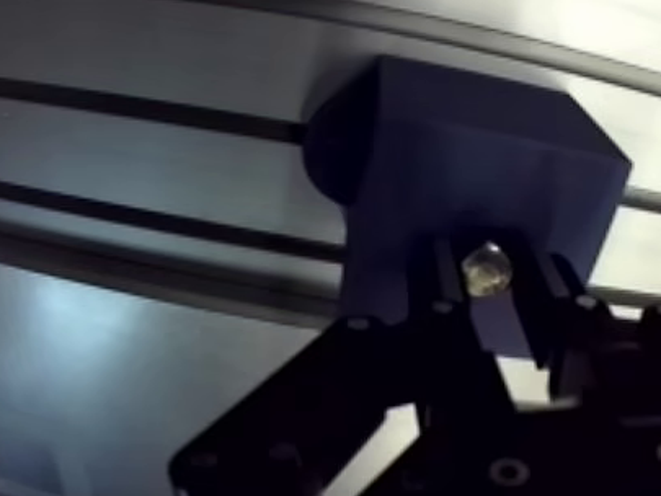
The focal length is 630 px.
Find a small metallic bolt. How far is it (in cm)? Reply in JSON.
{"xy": [485, 271], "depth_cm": 17.4}
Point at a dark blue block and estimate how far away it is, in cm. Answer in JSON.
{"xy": [472, 175], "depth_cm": 17.1}
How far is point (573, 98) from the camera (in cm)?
22.6
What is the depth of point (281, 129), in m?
0.243
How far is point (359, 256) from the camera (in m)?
0.181
